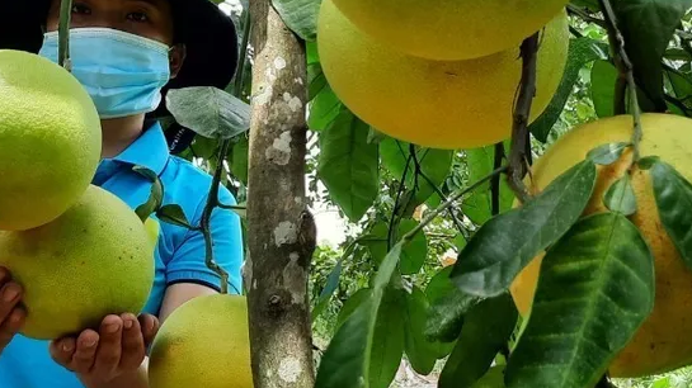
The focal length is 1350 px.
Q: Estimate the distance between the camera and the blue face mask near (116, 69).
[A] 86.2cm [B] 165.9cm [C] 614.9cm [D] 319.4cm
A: B
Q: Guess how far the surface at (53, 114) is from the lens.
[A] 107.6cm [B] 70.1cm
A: A
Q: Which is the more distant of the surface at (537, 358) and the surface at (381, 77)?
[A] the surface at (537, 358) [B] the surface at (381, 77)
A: B
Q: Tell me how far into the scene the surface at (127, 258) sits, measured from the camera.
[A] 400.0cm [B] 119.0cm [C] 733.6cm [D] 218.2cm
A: B
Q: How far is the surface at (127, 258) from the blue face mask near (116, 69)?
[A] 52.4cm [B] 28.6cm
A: A
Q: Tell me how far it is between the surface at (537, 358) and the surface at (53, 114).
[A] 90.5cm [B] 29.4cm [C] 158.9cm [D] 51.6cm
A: D
